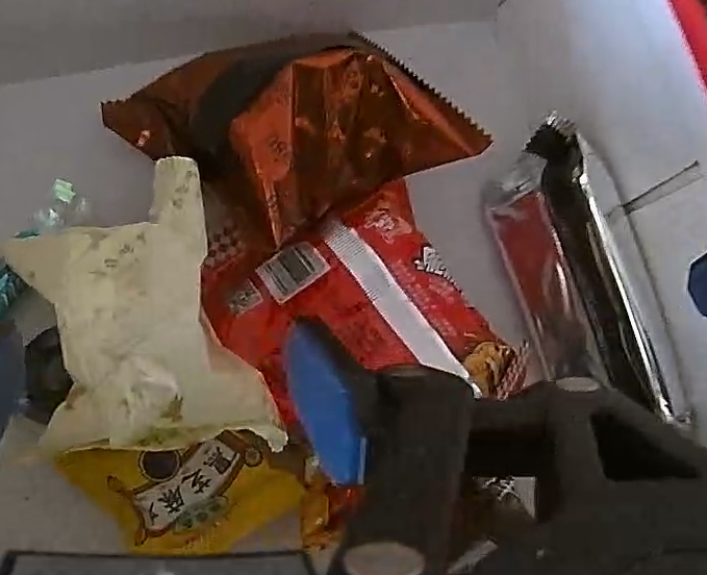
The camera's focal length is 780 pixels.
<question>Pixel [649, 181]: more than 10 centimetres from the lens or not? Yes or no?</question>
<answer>Yes.</answer>
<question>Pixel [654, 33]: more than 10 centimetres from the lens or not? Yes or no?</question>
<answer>Yes.</answer>
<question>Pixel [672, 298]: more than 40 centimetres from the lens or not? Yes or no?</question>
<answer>No.</answer>
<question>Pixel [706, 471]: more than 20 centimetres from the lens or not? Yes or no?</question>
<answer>No.</answer>
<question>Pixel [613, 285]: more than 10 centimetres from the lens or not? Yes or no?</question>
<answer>Yes.</answer>
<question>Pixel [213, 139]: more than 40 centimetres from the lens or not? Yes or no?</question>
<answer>No.</answer>
